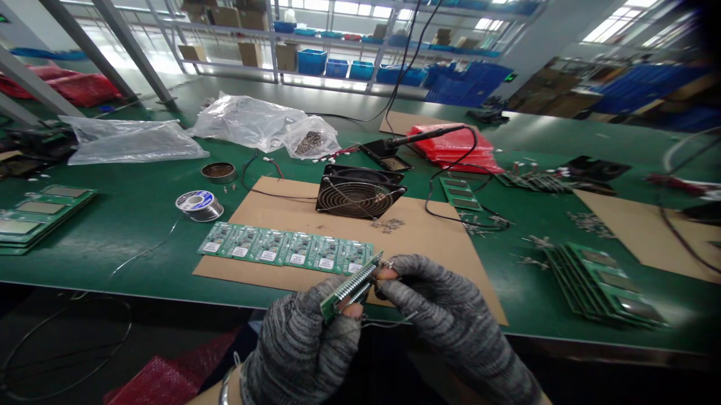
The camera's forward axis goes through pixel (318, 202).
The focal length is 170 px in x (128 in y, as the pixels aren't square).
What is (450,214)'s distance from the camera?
36.5 centimetres

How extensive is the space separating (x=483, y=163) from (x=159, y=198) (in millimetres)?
789

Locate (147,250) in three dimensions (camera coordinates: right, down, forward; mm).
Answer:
(-269, 101, 274)

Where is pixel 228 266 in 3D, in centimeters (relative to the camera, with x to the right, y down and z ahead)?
(-13.2, 12.6, 25.6)

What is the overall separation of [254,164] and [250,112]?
15.3 centimetres

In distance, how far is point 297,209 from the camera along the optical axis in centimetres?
33.2

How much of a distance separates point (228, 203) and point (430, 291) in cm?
35.1

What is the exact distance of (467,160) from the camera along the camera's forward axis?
47.9 centimetres

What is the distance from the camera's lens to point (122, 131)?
43.3 cm

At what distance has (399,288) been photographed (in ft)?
0.476

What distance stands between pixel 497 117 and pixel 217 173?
1180 millimetres

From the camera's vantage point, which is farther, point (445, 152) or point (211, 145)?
point (211, 145)

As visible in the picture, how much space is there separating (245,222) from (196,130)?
0.414 meters

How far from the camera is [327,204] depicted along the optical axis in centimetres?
30.1

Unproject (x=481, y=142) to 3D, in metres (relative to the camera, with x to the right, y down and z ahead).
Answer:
(0.461, -0.222, 0.491)

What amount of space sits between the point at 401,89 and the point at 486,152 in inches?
210.04

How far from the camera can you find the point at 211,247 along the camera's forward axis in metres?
0.267

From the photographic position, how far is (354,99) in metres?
4.524

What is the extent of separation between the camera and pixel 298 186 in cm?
38.7
